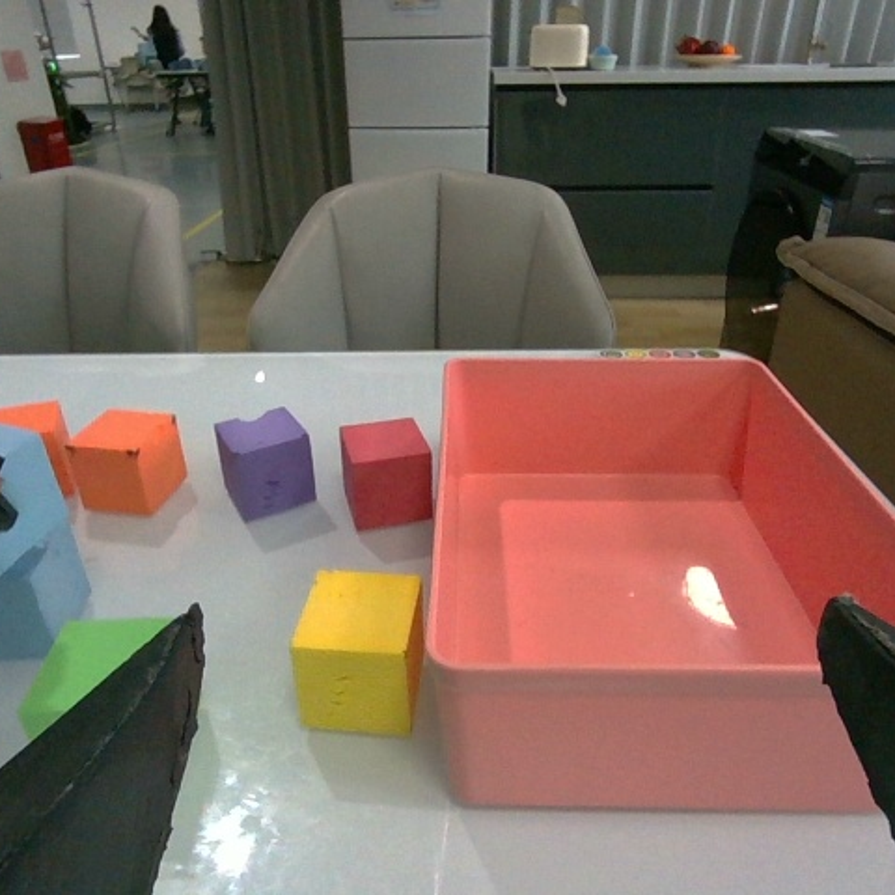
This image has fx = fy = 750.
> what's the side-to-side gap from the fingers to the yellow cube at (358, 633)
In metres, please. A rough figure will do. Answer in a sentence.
Laterally, the yellow cube at (358, 633) lies away from the gripper tips by 0.04m to the left.
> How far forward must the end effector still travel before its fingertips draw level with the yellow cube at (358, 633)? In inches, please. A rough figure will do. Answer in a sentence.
The gripper's remaining advance to be level with the yellow cube at (358, 633) is 8in.
